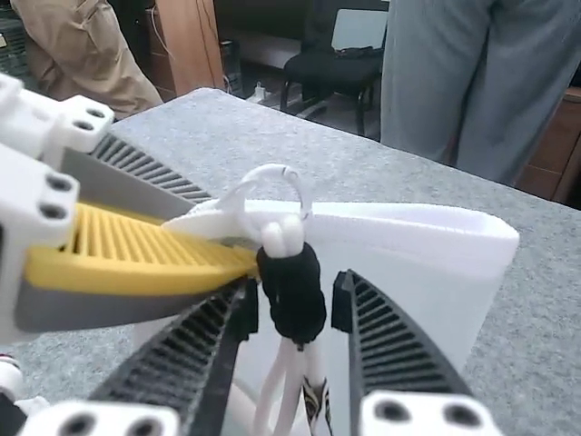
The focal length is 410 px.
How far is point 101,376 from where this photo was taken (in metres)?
0.322

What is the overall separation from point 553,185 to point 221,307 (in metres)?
1.227

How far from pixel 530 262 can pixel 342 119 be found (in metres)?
1.532

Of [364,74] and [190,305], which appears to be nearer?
[190,305]

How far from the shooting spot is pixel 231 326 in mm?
111

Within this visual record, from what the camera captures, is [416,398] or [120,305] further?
[120,305]

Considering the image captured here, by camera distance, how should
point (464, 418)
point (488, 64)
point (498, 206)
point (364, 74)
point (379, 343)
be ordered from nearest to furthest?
point (464, 418), point (379, 343), point (498, 206), point (488, 64), point (364, 74)

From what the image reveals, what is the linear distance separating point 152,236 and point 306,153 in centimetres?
46.3

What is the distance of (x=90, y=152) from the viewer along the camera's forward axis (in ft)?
0.459

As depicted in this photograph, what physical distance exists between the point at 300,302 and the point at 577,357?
1.014ft

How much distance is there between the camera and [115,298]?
104mm

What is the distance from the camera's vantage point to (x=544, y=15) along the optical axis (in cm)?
65.7

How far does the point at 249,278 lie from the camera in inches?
5.36

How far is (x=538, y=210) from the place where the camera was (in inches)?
18.01

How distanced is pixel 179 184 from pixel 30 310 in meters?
0.071

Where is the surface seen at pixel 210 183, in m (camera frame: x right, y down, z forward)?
(-0.094, -0.038, 0.521)

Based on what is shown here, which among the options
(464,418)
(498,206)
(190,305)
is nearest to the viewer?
(464,418)

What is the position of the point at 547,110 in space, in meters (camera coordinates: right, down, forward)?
(0.487, -0.191, 0.767)

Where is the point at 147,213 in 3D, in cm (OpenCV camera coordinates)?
(-4.9, 0.0, 14.8)

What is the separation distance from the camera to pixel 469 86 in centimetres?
81.7

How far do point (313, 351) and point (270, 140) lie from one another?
0.491m

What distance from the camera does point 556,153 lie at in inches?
41.44

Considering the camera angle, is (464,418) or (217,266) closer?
(464,418)
